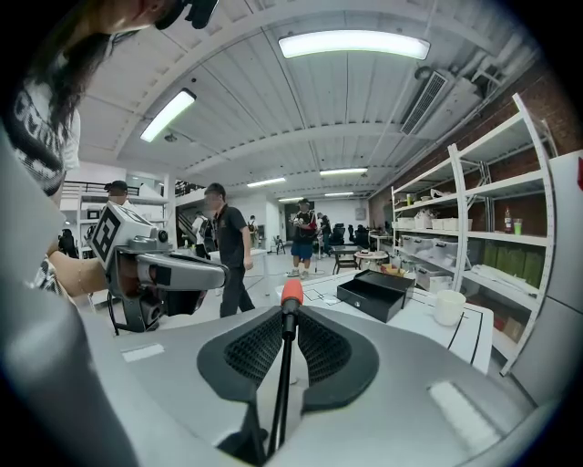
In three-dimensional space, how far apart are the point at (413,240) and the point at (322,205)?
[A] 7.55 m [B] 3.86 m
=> B
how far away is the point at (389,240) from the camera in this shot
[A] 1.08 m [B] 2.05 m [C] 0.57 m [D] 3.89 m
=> D
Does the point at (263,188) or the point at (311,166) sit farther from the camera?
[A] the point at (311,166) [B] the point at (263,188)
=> B
